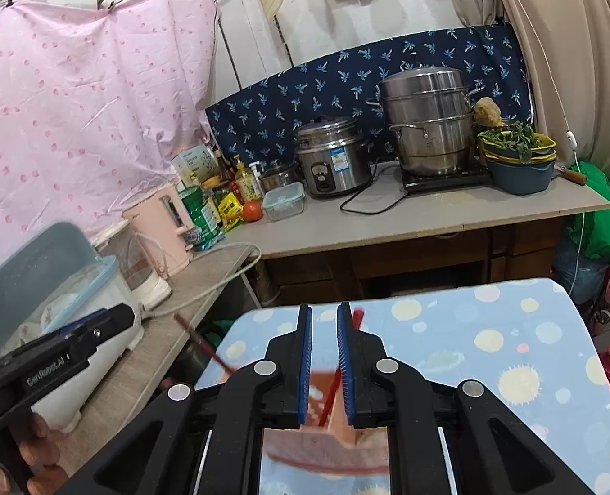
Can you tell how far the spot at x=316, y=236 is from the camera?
753 millimeters

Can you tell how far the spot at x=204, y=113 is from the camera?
1191 millimeters

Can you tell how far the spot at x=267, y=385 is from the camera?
72 millimeters

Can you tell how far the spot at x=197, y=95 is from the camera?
1081 millimeters

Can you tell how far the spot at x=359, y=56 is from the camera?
897 millimeters

